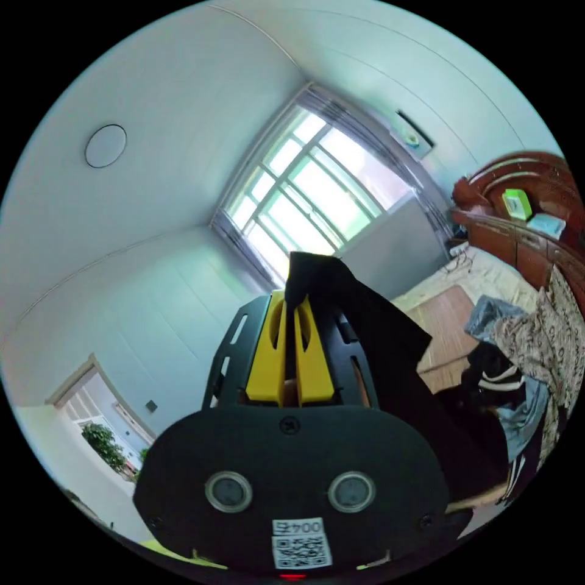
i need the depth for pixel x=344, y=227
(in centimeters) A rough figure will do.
Roughly 222 centimeters
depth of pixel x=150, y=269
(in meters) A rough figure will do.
Roughly 2.06 meters
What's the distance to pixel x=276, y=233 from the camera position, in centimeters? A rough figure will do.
Roughly 281 centimeters
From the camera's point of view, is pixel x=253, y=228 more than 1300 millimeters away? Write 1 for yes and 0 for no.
1
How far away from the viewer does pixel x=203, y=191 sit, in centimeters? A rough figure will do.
Roughly 219 centimeters
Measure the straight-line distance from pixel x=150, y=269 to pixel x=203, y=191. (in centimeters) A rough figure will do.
Roughly 148 centimeters
